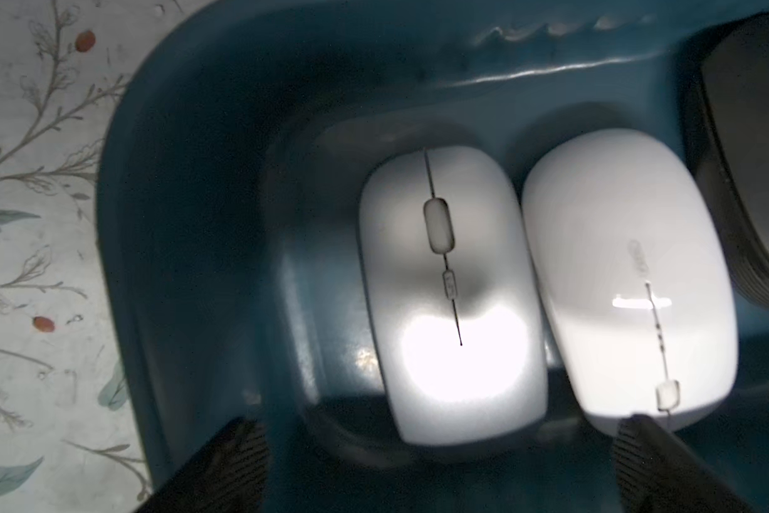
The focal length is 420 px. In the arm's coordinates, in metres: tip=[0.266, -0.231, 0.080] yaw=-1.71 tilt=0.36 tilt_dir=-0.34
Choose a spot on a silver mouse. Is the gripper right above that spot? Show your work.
Silver mouse: at (450, 278)
Where the gripper would land: (424, 348)
Error right in the image ≈ 0.008 m
Error up in the image ≈ 0.022 m
Image right, in the arm's axes = (cos(yaw), sin(yaw)) = (cos(-1.71), sin(-1.71)) = (-0.139, -0.990)
Image up, in the arm's axes = (-sin(yaw), cos(yaw)) = (0.990, -0.139)
Move = error right × image right + error up × image up = 0.008 × (-0.139, -0.990) + 0.022 × (0.990, -0.139) = (0.021, -0.011) m
Target = tip + move = (0.266, -0.231) + (0.021, -0.011) = (0.287, -0.242) m
Length of the move = √(0.021² + (-0.011)²) = 0.024 m
Lined up (within 0.02 m)? 0.024 ≥ 0.02, so no
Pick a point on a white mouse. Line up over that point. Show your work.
White mouse: at (621, 231)
Where the gripper would land: (424, 348)
Error right in the image ≈ 0.060 m
Error up in the image ≈ 0.037 m
Image right, in the arm's axes = (cos(yaw), sin(yaw)) = (cos(-1.71), sin(-1.71)) = (-0.139, -0.990)
Image up, in the arm's axes = (-sin(yaw), cos(yaw)) = (0.990, -0.139)
Move = error right × image right + error up × image up = 0.060 × (-0.139, -0.990) + 0.037 × (0.990, -0.139) = (0.028, -0.065) m
Target = tip + move = (0.266, -0.231) + (0.028, -0.065) = (0.294, -0.296) m
Length of the move = √(0.028² + (-0.065)²) = 0.071 m
Lined up before the move (within 0.02 m)? 0.071 ≥ 0.02, so no
